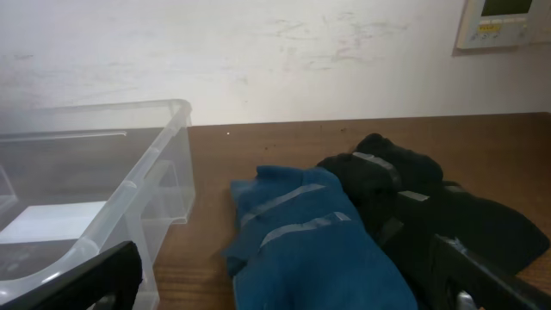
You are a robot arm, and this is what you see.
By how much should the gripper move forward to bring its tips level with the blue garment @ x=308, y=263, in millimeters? about 77 millimeters
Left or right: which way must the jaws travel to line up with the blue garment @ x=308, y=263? right
